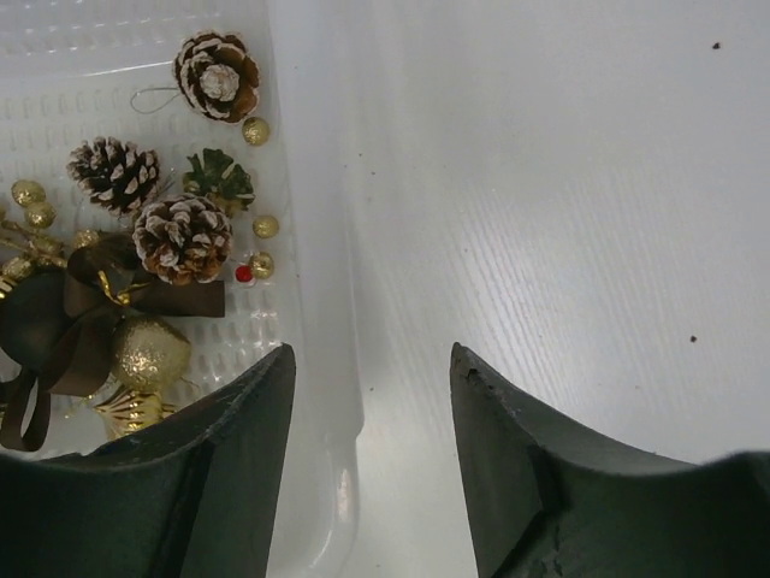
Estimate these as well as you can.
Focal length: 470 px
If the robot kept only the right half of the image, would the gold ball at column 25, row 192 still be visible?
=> no
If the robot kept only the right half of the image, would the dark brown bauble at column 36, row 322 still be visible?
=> no
